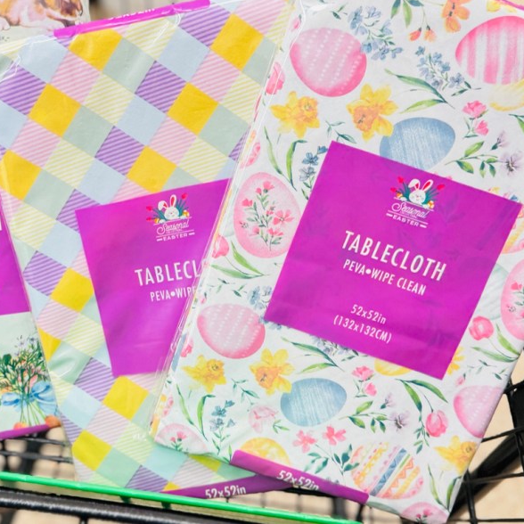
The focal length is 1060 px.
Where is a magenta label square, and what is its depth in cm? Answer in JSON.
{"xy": [389, 259], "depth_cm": 55.5}
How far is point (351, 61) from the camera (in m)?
0.539
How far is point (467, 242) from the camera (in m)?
0.549
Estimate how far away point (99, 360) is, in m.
0.581
